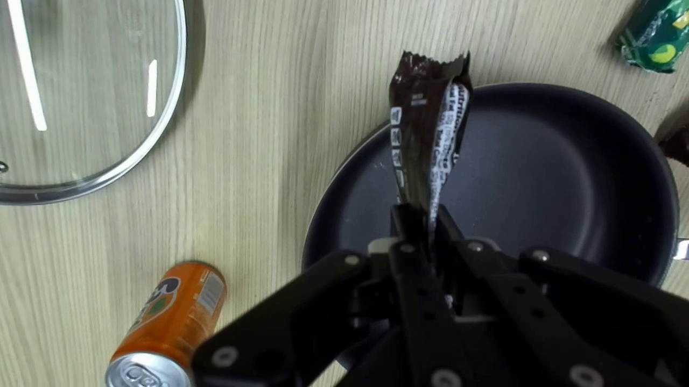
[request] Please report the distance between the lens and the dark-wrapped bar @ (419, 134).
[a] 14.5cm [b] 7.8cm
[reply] a
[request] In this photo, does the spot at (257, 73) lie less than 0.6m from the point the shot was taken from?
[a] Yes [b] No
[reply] a
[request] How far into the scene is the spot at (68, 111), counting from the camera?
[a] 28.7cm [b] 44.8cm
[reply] a
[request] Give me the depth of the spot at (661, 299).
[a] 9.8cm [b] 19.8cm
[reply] a
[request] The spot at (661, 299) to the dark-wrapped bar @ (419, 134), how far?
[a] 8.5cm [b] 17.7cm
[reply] a
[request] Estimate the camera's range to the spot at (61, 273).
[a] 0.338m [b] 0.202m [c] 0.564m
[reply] a
